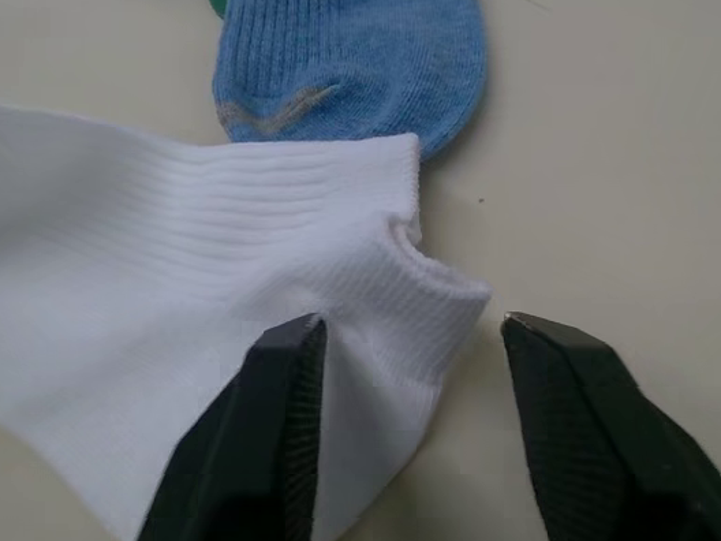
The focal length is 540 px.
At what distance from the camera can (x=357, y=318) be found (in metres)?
0.10

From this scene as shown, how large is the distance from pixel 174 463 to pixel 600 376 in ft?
0.18

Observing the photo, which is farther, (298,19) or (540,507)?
(298,19)

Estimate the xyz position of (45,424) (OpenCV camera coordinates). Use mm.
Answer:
(-66, 32, 111)

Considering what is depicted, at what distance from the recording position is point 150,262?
0.410 feet

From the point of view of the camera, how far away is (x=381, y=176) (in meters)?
0.10

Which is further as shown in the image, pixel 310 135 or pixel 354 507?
pixel 310 135

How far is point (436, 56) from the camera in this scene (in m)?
0.14

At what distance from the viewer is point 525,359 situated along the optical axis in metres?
0.08

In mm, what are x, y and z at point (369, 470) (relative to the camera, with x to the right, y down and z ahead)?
(2, 37, 97)

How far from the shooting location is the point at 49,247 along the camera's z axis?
128 mm

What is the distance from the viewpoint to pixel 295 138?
137mm

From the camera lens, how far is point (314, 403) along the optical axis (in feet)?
0.26

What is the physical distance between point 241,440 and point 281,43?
0.391ft

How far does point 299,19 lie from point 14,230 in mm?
93

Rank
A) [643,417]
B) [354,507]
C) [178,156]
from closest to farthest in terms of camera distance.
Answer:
[643,417] → [354,507] → [178,156]

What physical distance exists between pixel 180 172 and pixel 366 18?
0.07m

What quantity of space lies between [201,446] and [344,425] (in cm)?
3.7

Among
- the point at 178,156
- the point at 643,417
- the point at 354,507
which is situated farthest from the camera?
the point at 178,156

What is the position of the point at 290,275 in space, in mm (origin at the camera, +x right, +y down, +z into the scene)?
(-14, 1, 104)

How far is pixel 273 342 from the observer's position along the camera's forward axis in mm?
78

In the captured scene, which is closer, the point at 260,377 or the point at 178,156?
the point at 260,377
